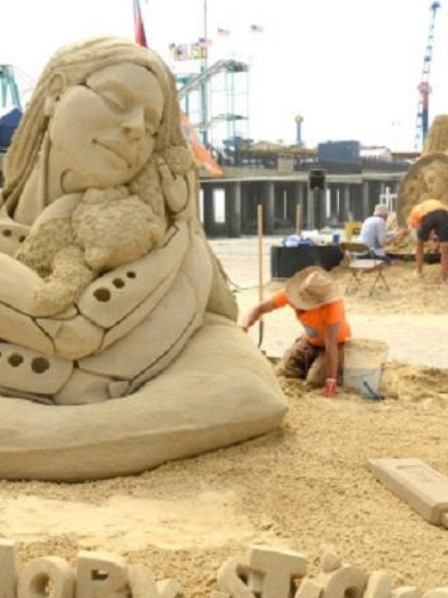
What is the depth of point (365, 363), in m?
5.96
